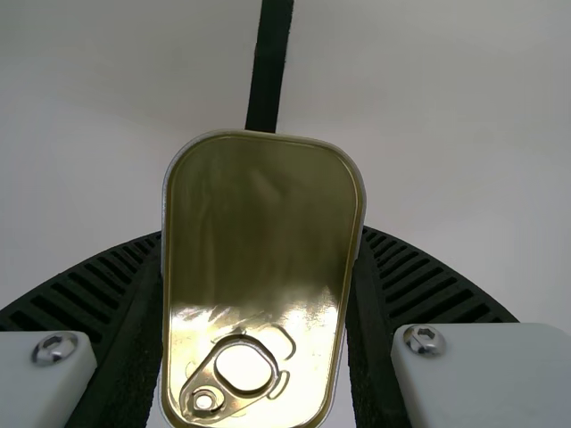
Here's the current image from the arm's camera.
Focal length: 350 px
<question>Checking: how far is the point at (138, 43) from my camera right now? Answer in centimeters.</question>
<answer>roughly 20.7 centimeters</answer>
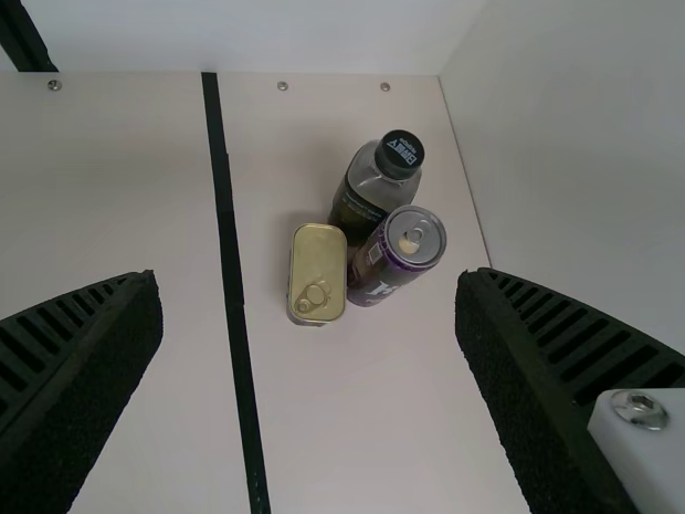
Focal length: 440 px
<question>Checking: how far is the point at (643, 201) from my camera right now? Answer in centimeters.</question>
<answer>roughly 34.8 centimeters</answer>
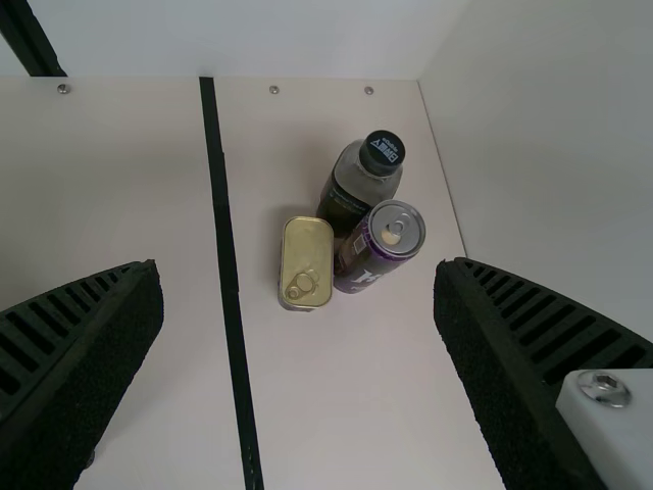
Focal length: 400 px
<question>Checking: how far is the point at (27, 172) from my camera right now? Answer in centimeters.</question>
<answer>roughly 44.1 centimeters</answer>
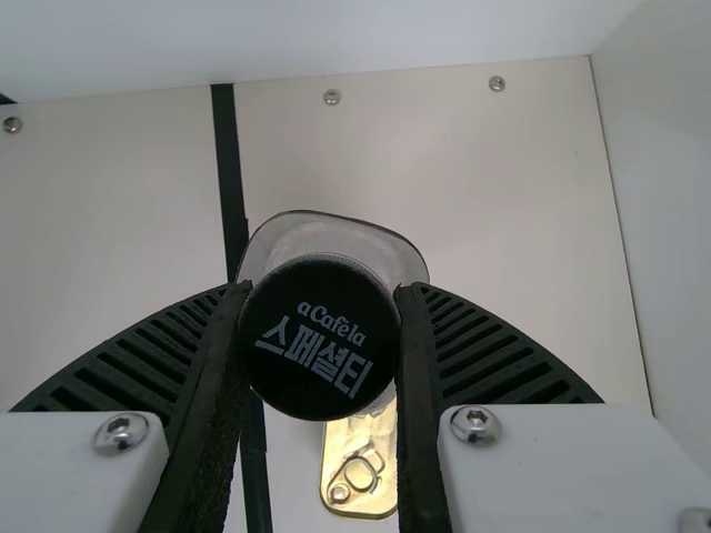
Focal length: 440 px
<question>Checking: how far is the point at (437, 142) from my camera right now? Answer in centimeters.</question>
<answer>roughly 35.9 centimeters</answer>
